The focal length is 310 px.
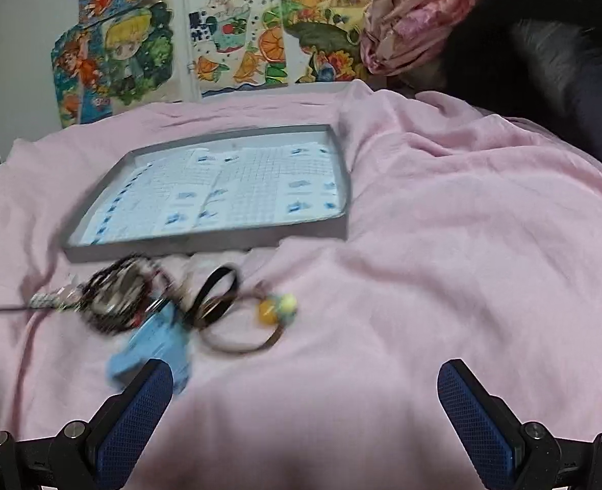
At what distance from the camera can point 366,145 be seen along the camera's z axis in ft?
1.265

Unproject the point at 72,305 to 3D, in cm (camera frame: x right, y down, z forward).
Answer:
(-23.0, 5.5, 25.0)

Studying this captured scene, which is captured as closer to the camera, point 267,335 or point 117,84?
point 267,335

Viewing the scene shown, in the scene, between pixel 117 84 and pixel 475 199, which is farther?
pixel 117 84

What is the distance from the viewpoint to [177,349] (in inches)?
7.02

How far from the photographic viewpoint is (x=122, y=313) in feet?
0.770

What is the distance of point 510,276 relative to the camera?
0.167 m

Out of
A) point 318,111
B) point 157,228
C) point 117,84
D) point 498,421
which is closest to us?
point 498,421

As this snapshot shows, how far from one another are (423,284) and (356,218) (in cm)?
12.0

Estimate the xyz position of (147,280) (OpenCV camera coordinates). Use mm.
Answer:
(-139, 30, 259)

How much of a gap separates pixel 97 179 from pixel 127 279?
0.307 m

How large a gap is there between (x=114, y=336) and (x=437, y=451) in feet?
0.827

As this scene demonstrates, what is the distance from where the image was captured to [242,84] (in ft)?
2.708

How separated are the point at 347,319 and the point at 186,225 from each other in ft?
0.754

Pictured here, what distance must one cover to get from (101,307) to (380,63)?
0.719 metres

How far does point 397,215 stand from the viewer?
0.280 meters

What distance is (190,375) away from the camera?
0.559 feet

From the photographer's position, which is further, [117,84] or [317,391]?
[117,84]

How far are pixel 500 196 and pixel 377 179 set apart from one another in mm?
141

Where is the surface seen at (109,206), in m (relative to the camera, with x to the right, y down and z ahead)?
(-0.272, -0.061, 0.388)

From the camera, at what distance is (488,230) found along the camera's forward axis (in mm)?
213

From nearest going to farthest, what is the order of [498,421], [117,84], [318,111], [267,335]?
[498,421] < [267,335] < [318,111] < [117,84]

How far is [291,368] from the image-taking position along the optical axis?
160 mm
